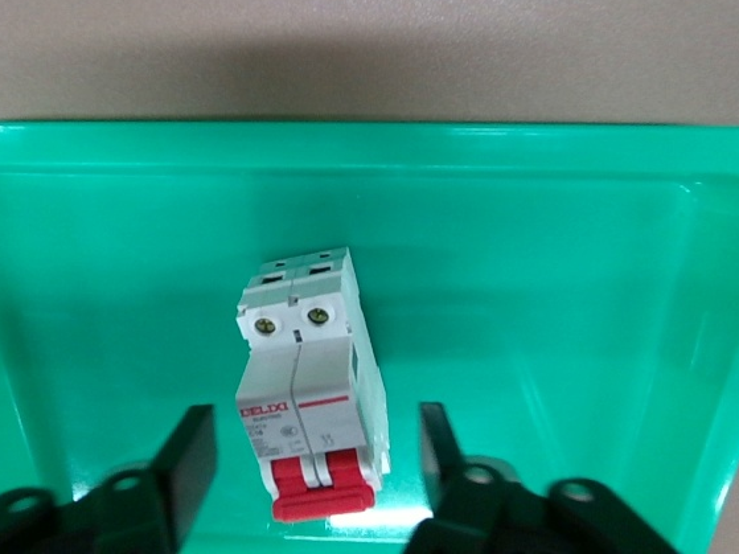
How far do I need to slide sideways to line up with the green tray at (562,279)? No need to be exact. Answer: Right: 10 cm.
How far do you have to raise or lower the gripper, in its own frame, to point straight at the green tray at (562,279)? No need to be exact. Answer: Up: 4 cm.
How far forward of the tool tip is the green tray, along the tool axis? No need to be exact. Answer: Roughly 4 cm.
